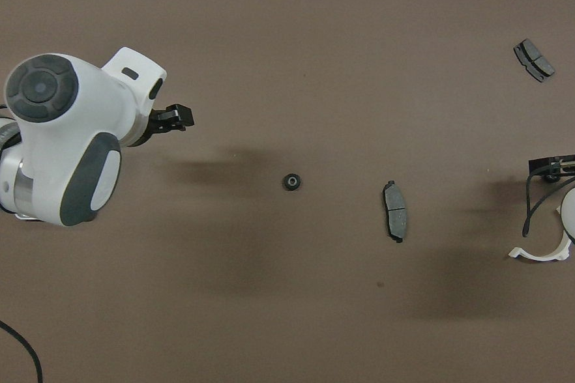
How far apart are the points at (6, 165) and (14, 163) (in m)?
0.008
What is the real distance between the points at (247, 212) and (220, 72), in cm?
28.7
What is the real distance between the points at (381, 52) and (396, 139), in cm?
18.0
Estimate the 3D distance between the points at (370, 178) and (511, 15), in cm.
45.4
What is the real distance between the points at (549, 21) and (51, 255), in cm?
109.8
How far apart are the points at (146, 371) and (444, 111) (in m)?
0.752
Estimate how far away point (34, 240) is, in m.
0.851
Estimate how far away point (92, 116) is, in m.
0.460
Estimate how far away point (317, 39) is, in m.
0.916
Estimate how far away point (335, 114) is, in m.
0.892
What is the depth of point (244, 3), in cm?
92.5
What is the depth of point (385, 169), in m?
0.884
